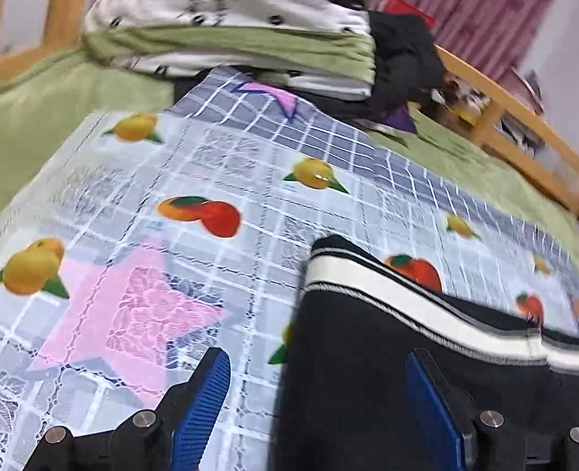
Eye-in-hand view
From where this photo was taken, how far away is point <399, 292> in centimeters? Roughly is fine. Number only.

27

closer to camera: point <531, 55> or point <351, 316>?

point <351, 316>

Which is further into the scene, point <448, 459> or point <307, 343>?

point <307, 343>

Is point <396, 162> in excess of 70 cm from the lens?

No

what is distance between point <448, 459> and point <531, 55>
I need it in centimeters. Roughly is fine. Number only.

290

Find the depth of point <190, 68>. I need it in centimeters. Roughly is fine. Number only.

54

